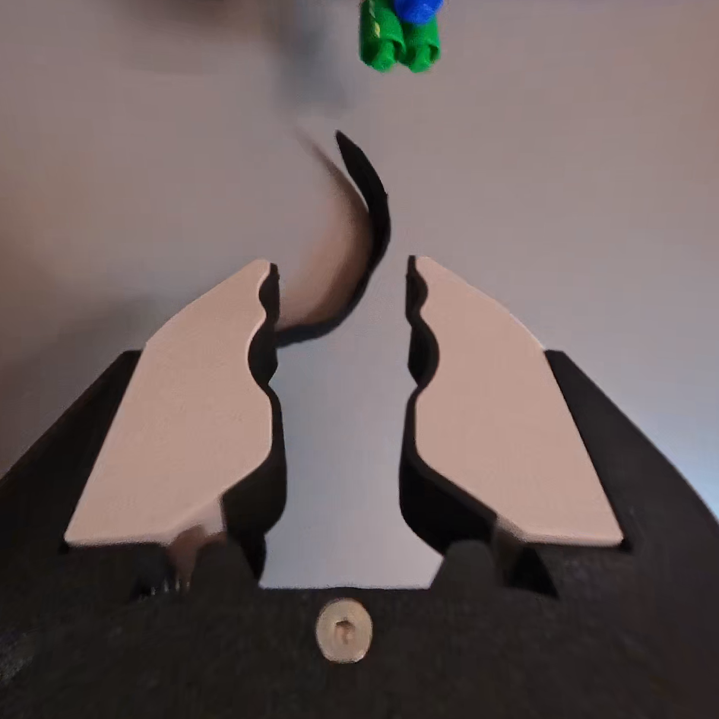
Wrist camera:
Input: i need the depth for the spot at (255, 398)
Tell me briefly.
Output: Somewhere near 8 cm.
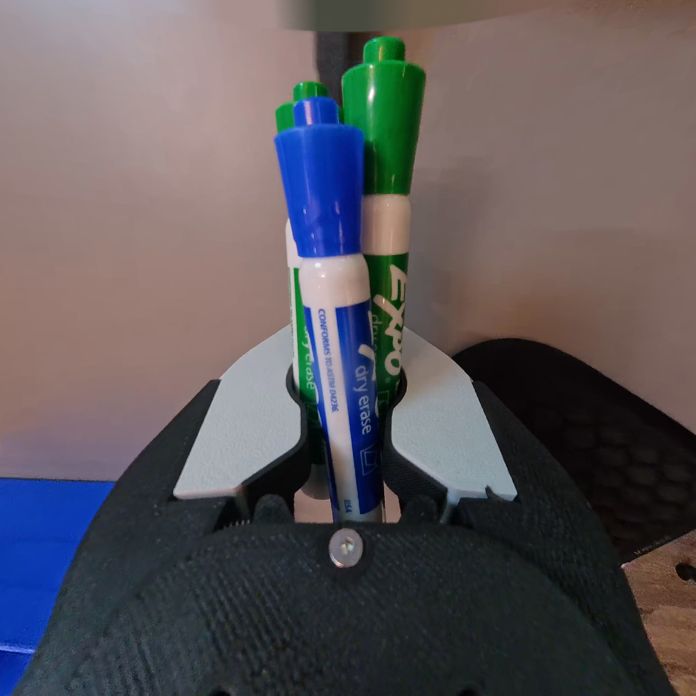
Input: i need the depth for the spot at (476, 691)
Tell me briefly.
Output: Somewhere near 4 cm.
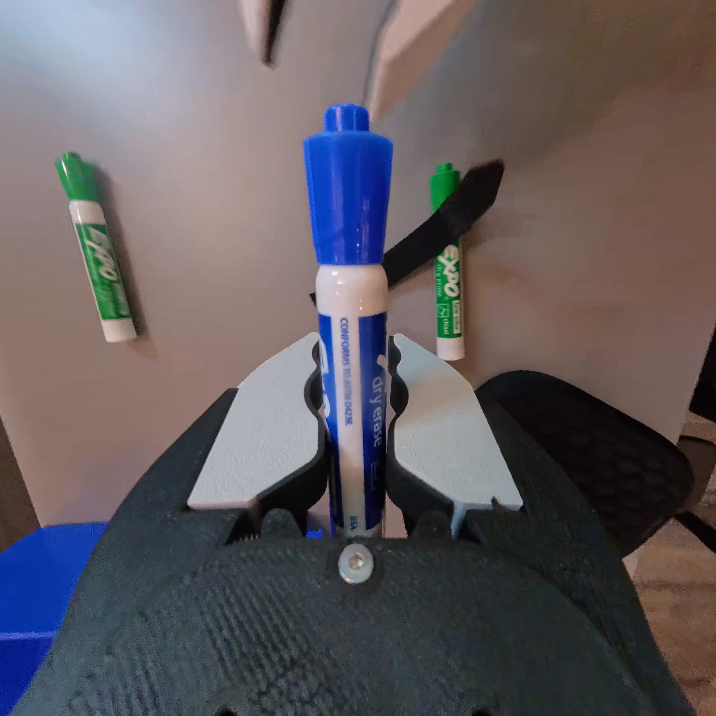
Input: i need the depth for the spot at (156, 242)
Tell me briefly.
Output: Somewhere near 21 cm.
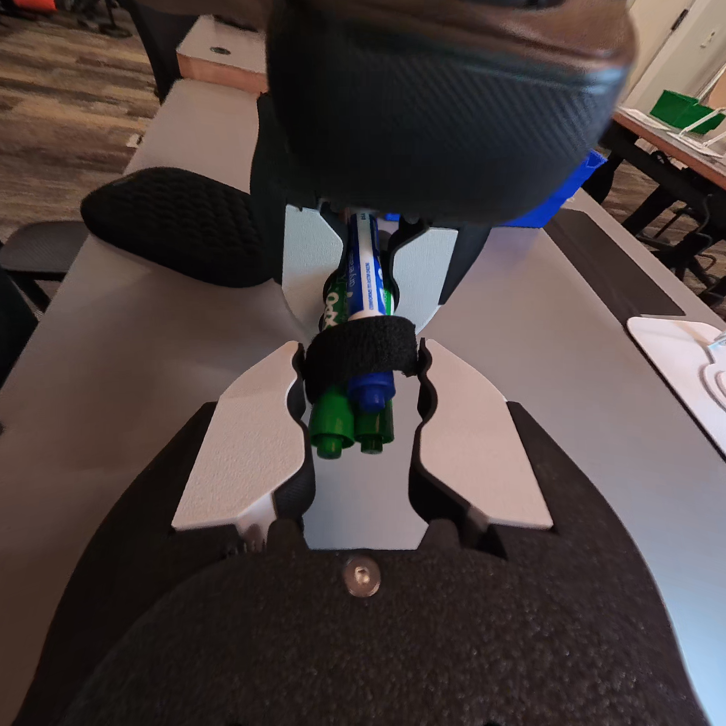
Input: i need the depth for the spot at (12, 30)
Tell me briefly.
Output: Somewhere near 232 cm.
